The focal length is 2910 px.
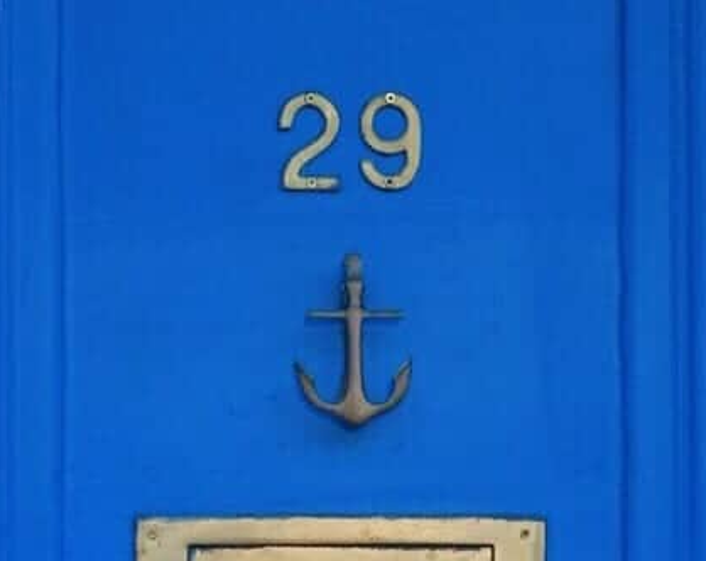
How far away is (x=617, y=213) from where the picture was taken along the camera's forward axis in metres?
3.06

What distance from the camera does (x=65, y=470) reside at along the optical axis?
304 cm

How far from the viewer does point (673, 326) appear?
3050 millimetres

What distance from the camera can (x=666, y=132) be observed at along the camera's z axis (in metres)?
3.05

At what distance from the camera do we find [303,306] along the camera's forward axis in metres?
3.05

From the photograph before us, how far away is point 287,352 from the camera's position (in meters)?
3.05

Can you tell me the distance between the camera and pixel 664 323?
9.99ft

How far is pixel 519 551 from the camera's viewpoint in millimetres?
3043
